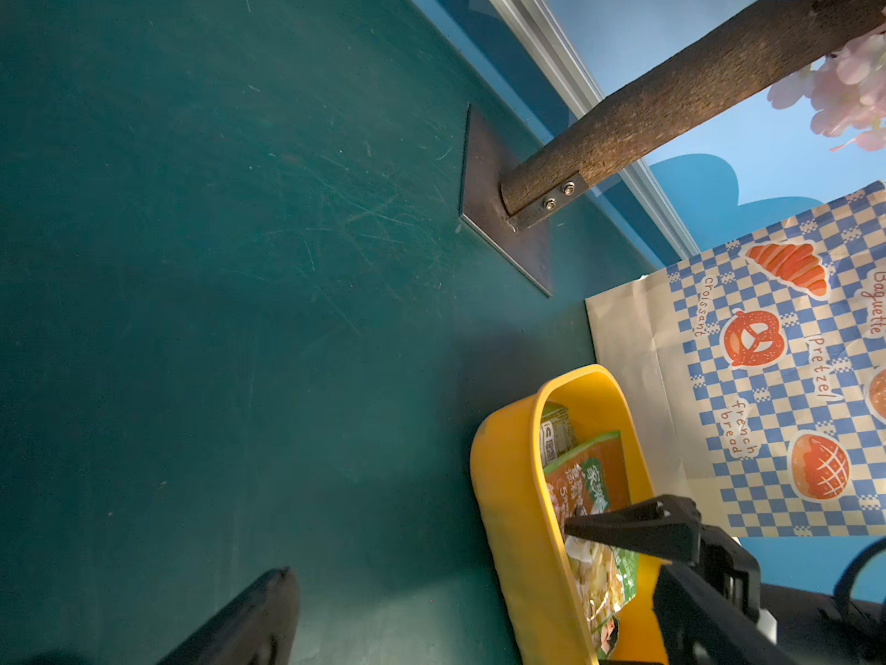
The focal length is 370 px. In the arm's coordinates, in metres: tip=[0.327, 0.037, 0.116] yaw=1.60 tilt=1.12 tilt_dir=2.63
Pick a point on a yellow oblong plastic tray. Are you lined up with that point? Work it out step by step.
Yellow oblong plastic tray: at (532, 566)
Spot straight below the gripper: (304, 553)
Offset right in the picture ≈ 0.105 m
Offset up in the picture ≈ -0.008 m
Picture right, in the arm's axes = (cos(yaw), sin(yaw)) = (cos(1.60), sin(1.60)) = (-0.029, 1.000)
Picture up, in the arm's axes = (-sin(yaw), cos(yaw)) = (-1.000, -0.029)
Move = offset right · picture right + offset up · picture up = 0.105 · (-0.029, 1.000) + (-0.008) · (-1.000, -0.029) = (0.005, 0.105) m
New position = tip + move = (0.327, 0.037) + (0.005, 0.105) = (0.332, 0.142) m
Length of the move = √(0.005² + 0.105²) = 0.105 m
Lined up (within 0.02 m)? 0.105 ≥ 0.02, so no
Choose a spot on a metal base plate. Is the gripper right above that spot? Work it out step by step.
Metal base plate: at (525, 247)
Spot straight below the gripper: (304, 553)
Offset right in the picture ≈ 0.166 m
Offset up in the picture ≈ 0.245 m
Picture right, in the arm's axes = (cos(yaw), sin(yaw)) = (cos(1.60), sin(1.60)) = (-0.029, 1.000)
Picture up, in the arm's axes = (-sin(yaw), cos(yaw)) = (-1.000, -0.029)
Move = offset right · picture right + offset up · picture up = 0.166 · (-0.029, 1.000) + 0.245 · (-1.000, -0.029) = (-0.250, 0.159) m
New position = tip + move = (0.327, 0.037) + (-0.250, 0.159) = (0.077, 0.196) m
Length of the move = √((-0.250)² + 0.159²) = 0.296 m
Lined up (within 0.02 m)? 0.296 ≥ 0.02, so no
